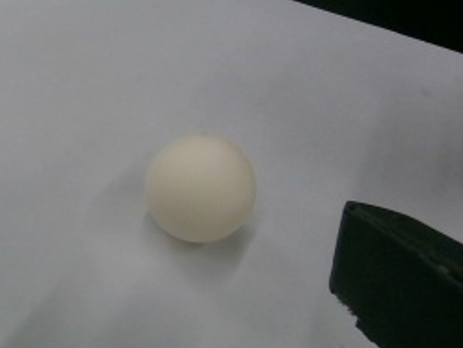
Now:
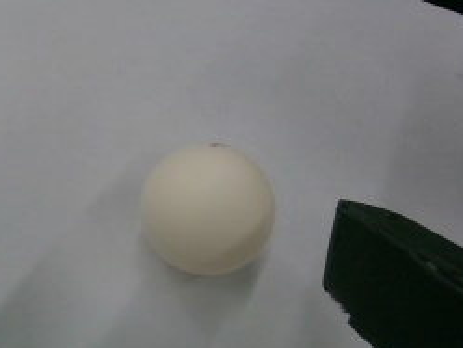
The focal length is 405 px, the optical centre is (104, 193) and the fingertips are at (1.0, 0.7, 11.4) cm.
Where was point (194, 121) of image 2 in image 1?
[190, 129]
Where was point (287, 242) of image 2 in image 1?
[272, 224]
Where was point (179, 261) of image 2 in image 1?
[180, 231]
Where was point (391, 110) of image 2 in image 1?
[364, 120]
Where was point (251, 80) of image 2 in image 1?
[241, 96]
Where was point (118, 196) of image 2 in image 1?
[125, 187]
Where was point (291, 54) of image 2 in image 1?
[276, 75]
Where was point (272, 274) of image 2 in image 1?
[258, 247]
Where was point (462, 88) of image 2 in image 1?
[427, 103]
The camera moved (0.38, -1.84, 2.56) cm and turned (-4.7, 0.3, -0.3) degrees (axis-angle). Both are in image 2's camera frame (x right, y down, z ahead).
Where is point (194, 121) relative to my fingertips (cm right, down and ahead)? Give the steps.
In image 1: (190, 129)
Lens distortion: small
Without the rotation = (190, 129) rotated by (4.7, -0.3, 0.3) degrees = (190, 95)
Parallax in y = 95 - 121 = -26 px
Pixels from centre = 95 - 193 = -98 px
Depth = (focal length * move down - pixels from centre * move ahead) / parallax = (405 * (-1.84) - (-98) * 2.56) / (-26) = (-745.2 - (-250.88)) / (-26) = -494.32 / (-26) = 19.0 cm
Right of the camera = (x - centre x) * depth / focal length = (194 - 104) * 19.0 / 405 = 4.2 cm
Down from the camera = (y - centre y) * depth / focal length = (121 - 193) * 19.0 / 405 = -3.4 cm
From the fingertips = (right, down, depth) - fingertips = (4.2, -3.4, 19.0) - (1.0, 0.7, 11.4) = (3.2, -4.1, 7.6) cm
Would closing now pinch that exact spot? no
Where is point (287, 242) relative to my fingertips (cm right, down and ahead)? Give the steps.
In image 1: (272, 224)
Lens distortion: small
Without the rotation = (272, 224) rotated by (4.7, -0.3, 0.3) degrees = (269, 192)
Parallax in y = 192 - 242 = -50 px
Pixels from centre = 192 - 193 = -1 px
Depth = (focal length * move down - pixels from centre * move ahead) / parallax = (405 * (-1.84) - (-1) * 2.56) / (-50) = (-745.2 - (-2.56)) / (-50) = -742.64 / (-50) = 14.9 cm
Right of the camera = (x - centre x) * depth / focal length = (287 - 104) * 14.9 / 405 = 6.7 cm
Down from the camera = (y - centre y) * depth / focal length = (242 - 193) * 14.9 / 405 = 1.8 cm
From the fingertips = (right, down, depth) - fingertips = (6.7, 1.8, 14.9) - (1.0, 0.7, 11.4) = (5.7, 1.1, 3.5) cm
Would closing now pinch that exact spot? no
